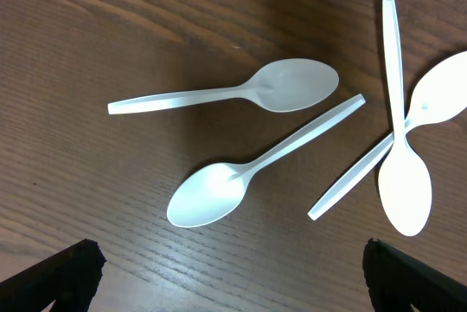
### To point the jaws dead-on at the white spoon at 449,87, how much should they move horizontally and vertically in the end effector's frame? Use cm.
Shift 16.1 cm right and 2.8 cm up.

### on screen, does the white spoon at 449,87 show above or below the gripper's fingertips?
The white spoon at 449,87 appears above the gripper's fingertips in the frame.

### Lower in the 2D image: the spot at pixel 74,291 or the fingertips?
In the 2D image, the spot at pixel 74,291 appears lower than the fingertips.

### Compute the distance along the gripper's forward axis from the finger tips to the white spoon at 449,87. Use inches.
5.3 in more.

